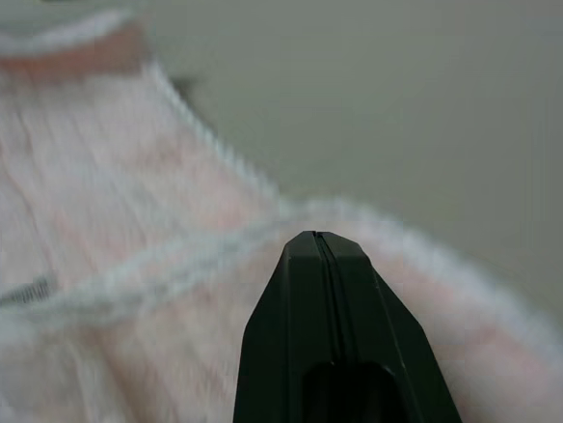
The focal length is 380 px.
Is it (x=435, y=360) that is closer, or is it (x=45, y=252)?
(x=435, y=360)

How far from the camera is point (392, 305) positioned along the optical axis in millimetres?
69

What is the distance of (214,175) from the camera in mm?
175

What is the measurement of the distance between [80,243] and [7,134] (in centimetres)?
9.0

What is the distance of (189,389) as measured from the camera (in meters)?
0.099

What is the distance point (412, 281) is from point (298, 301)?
0.196 ft

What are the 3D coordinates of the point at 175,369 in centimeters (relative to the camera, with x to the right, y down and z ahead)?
(-2.9, 4.3, 10.2)

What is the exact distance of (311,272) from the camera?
0.072m

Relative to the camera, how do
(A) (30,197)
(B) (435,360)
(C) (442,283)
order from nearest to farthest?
1. (B) (435,360)
2. (C) (442,283)
3. (A) (30,197)

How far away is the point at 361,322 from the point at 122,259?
10.1 cm

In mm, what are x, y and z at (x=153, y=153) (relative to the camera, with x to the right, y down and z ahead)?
(-62, -28, 182)

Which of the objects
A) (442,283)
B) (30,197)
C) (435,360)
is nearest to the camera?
(435,360)

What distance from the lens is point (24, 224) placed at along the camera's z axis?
15.2 centimetres

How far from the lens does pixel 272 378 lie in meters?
0.057

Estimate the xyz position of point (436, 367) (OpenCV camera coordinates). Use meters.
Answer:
(0.025, 0.025, 0.061)

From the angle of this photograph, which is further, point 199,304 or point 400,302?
point 199,304

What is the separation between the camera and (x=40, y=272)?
0.134 m

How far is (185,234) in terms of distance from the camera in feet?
0.480

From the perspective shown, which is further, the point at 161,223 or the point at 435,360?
the point at 161,223

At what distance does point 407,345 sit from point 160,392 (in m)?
0.068

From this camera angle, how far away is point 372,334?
6.2cm
